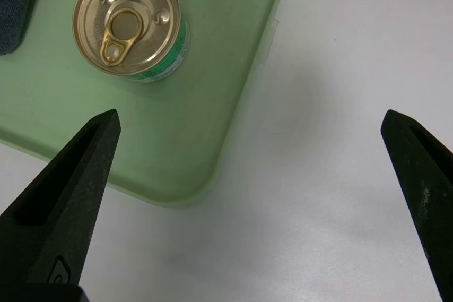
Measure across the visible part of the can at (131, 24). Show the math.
Physical size ≈ 6.5 cm
Edges: (76, 44), (180, 7)
Apparent size = √((180 - 76)² + (44 - 7)²) = 110 px
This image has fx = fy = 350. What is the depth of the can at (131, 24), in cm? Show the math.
Distance = focal length · physical size / apparent size = 350 · 6.5 / 110 = 20.7 cm
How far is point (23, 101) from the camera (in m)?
0.244
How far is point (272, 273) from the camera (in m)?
0.221
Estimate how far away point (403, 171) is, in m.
0.099
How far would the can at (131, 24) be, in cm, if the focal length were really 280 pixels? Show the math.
Distance = focal length · physical size / apparent size = 280 · 6.5 / 110 = 16.5 cm
